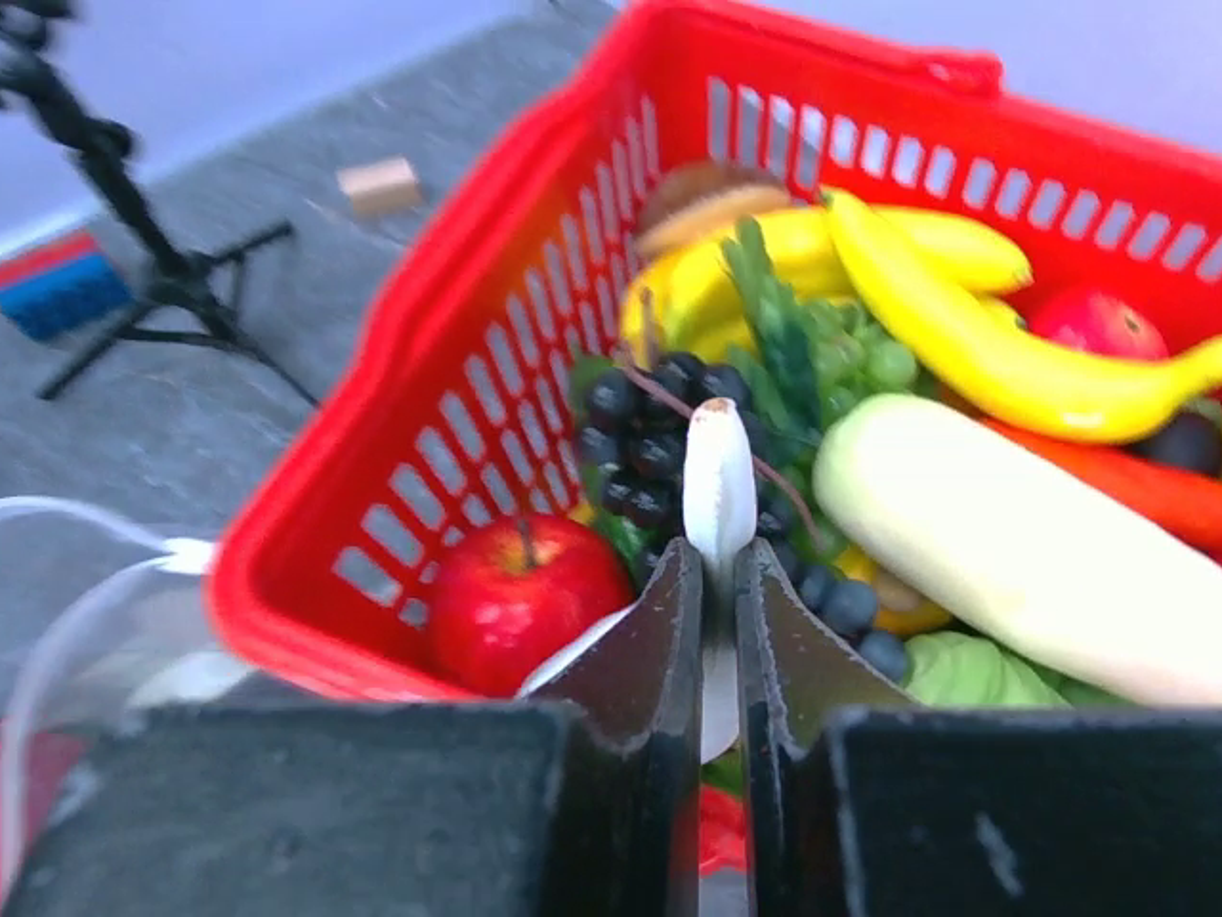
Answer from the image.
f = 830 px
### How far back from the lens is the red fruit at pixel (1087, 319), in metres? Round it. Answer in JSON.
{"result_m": 0.36}

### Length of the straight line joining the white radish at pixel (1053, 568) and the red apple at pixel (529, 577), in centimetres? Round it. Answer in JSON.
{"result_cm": 18}

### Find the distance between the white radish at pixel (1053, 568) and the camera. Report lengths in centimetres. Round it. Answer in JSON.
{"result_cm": 26}

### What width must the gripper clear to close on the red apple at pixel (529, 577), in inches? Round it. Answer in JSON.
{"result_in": 3}

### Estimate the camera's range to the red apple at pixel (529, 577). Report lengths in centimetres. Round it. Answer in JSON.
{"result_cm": 29}

